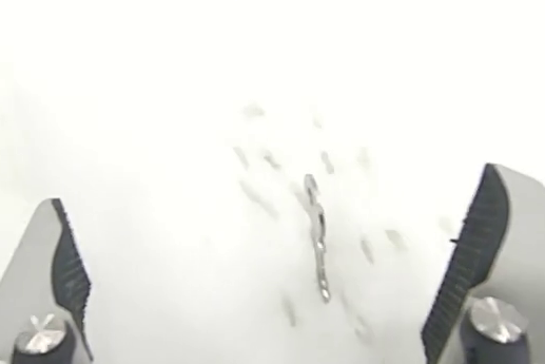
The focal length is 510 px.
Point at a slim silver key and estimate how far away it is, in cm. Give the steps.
Position in the image: (310, 185)
Edges: (310, 174), (328, 300)
Apparent span = √((328 − 310)² + (300 − 174)²) = 127 px
True span ≈ 3.9 cm
Distance from the camera = focal length × true span ÷ apparent span = 510 × 3.9 ÷ 127 = 15.7 cm
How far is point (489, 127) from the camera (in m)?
0.17
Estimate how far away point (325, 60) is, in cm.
17.7
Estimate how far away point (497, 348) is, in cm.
8.0
